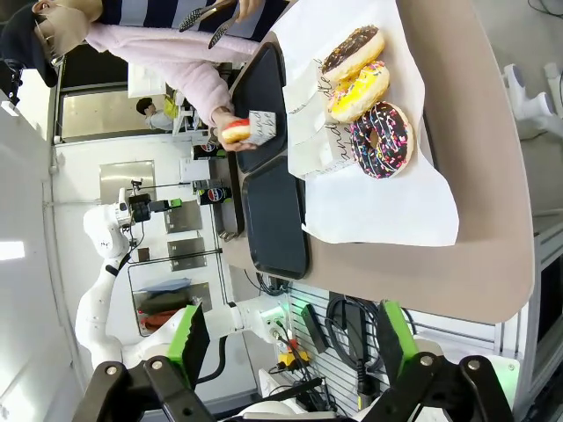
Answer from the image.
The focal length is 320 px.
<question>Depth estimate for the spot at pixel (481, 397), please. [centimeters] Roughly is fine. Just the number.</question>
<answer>7</answer>
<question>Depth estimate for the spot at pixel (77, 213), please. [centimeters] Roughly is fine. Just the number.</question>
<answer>263</answer>
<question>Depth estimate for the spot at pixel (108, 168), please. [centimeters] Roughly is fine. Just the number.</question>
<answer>268</answer>
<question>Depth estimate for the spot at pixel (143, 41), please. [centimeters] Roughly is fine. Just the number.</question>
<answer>67</answer>
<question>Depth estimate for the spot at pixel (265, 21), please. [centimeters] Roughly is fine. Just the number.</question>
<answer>68</answer>
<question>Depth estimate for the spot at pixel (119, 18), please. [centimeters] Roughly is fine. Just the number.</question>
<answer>60</answer>
